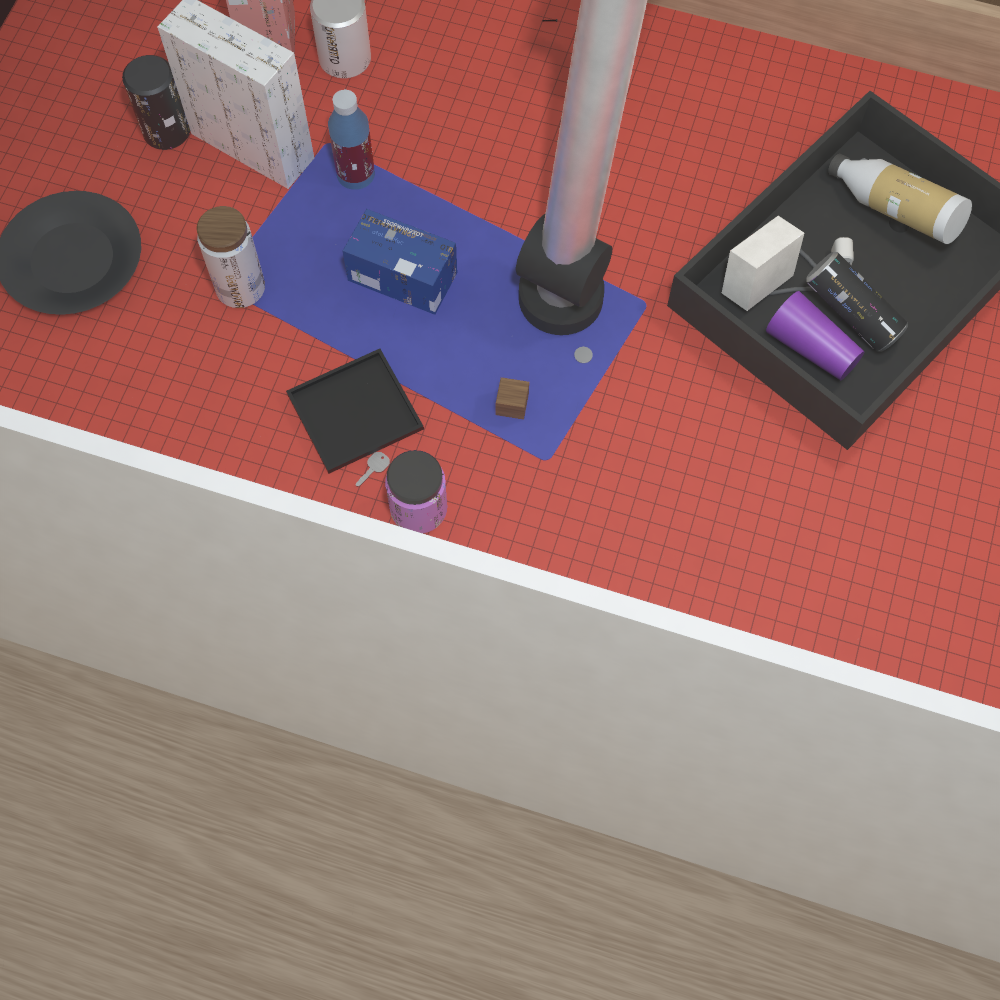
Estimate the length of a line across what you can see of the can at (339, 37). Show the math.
Actual span ≈ 7.3 cm
Edge pixels: (315, 40), (368, 34)
Span in the image = √((368 - 315)² + (40 - 34)²) = 53 px
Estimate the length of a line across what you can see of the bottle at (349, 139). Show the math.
Actual span ≈ 5.0 cm
Edge pixels: (331, 142), (369, 136)
Span in the image = √((369 - 331)² + (142 - 136)²) = 38 px
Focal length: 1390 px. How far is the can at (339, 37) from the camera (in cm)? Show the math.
Depth = focal length · actual span / span in the image = 1390 · 7.3 / 53 = 191.5 cm
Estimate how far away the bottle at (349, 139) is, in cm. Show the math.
Depth = focal length · actual span / span in the image = 1390 · 5.0 / 38 = 182.9 cm
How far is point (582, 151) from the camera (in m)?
1.534
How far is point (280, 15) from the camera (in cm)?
187.6
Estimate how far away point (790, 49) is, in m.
1.989
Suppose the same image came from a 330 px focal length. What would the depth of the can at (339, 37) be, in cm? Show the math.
Depth = focal length · actual span / span in the image = 330 · 7.3 / 53 = 45.5 cm
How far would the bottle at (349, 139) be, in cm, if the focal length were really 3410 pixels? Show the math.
Depth = focal length · actual span / span in the image = 3410 · 5.0 / 38 = 448.7 cm
